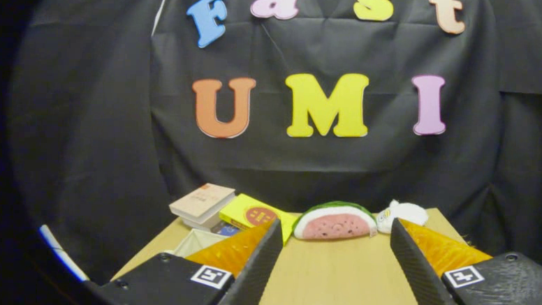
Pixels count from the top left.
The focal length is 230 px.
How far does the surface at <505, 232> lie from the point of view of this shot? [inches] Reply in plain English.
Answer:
It's roughly 22.4 inches from the lens.
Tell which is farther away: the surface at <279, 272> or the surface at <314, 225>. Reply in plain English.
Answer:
Farther: the surface at <314, 225>
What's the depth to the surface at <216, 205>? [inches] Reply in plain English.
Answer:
I'd say 33.1 inches.
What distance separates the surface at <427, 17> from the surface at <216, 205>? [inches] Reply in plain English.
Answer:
Approximately 50.1 inches.
